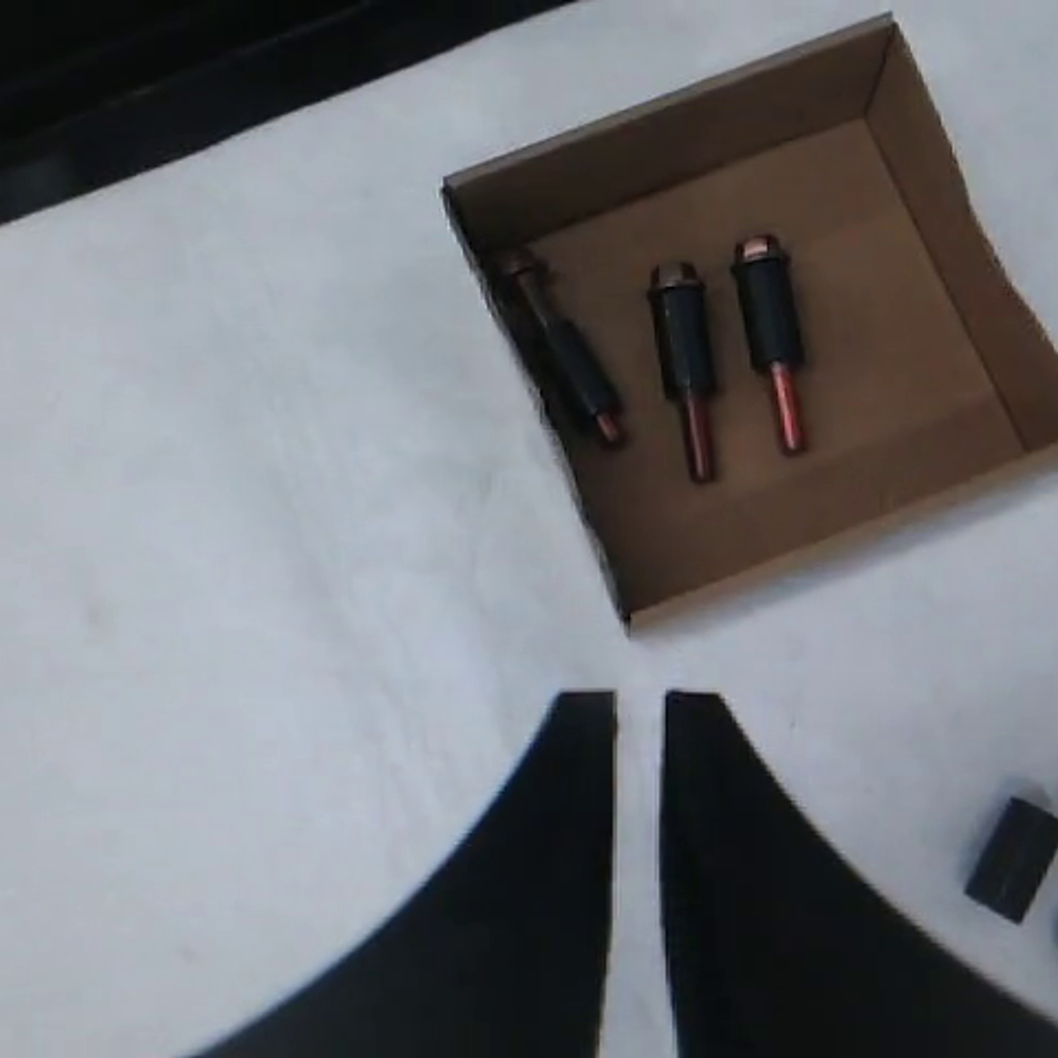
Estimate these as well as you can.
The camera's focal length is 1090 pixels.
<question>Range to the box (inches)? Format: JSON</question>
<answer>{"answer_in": 12}</answer>
